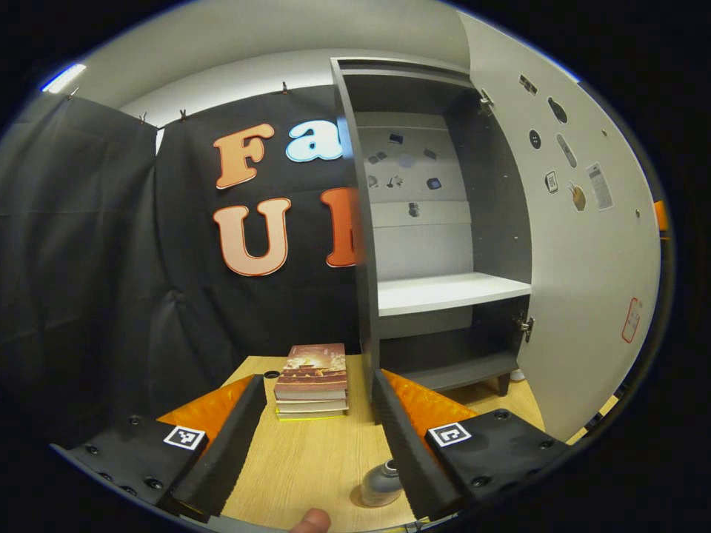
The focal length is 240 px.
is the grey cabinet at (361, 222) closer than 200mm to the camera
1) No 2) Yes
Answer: 1
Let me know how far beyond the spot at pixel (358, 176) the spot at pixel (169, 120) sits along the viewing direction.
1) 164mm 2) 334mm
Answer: 2
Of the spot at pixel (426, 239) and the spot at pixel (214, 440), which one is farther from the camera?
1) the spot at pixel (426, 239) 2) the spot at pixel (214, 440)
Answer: 1
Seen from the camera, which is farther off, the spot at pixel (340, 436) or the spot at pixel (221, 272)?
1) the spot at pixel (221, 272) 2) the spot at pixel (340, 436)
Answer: 1
